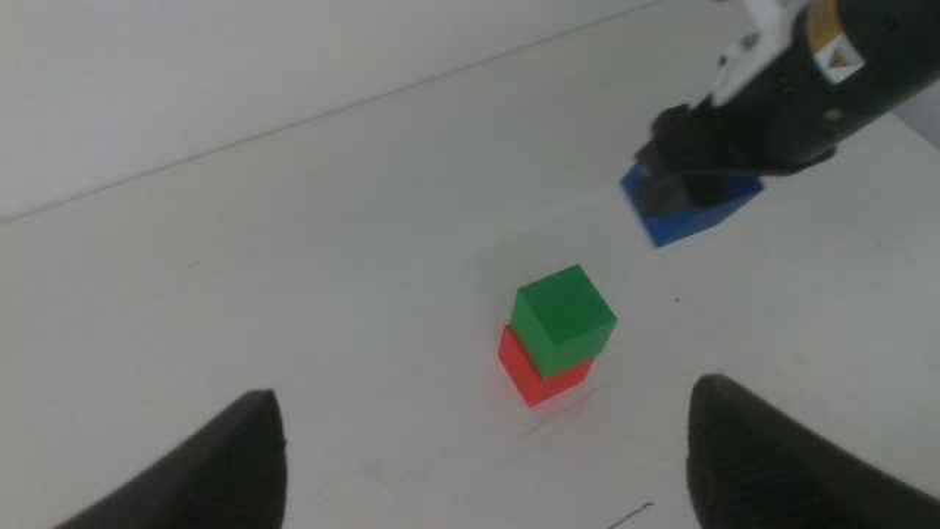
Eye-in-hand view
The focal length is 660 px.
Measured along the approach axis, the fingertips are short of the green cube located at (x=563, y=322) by 11 inches.
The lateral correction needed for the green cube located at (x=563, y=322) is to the right.
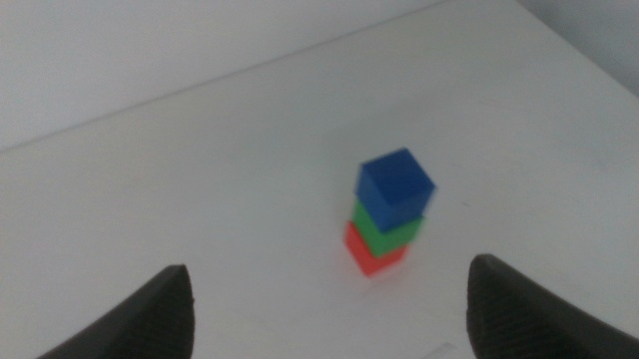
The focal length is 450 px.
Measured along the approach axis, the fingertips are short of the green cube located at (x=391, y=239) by 11 inches.
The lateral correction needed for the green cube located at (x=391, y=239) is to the right.
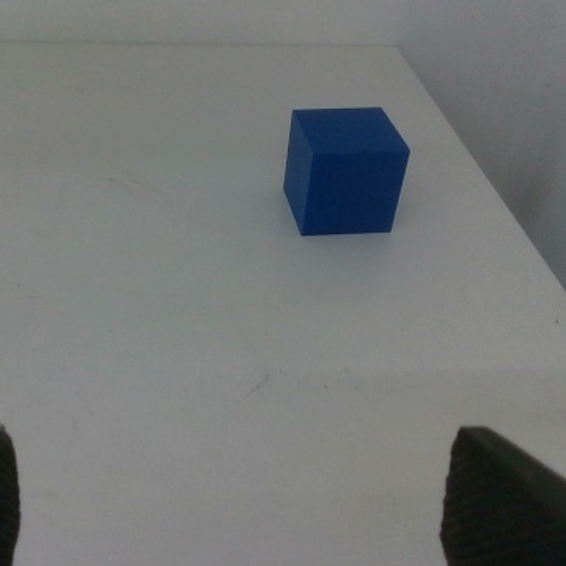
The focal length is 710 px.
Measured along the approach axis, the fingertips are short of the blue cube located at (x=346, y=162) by 10 inches.
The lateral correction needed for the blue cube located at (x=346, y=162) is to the right.
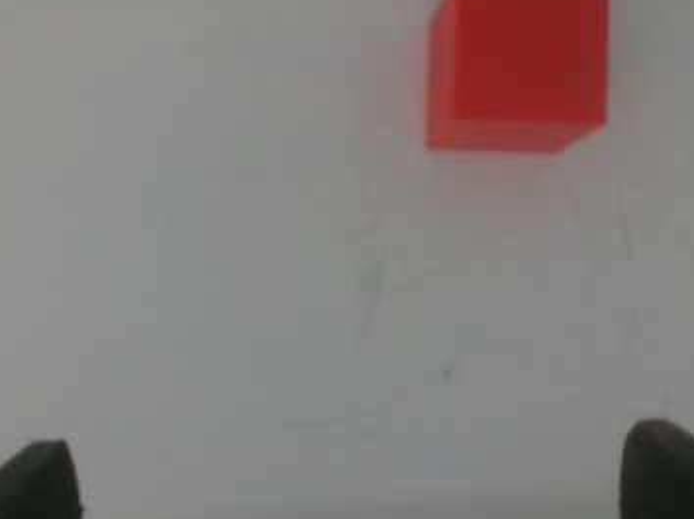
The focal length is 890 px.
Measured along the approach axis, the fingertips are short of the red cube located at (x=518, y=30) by 7 inches.
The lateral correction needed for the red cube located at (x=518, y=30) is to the right.
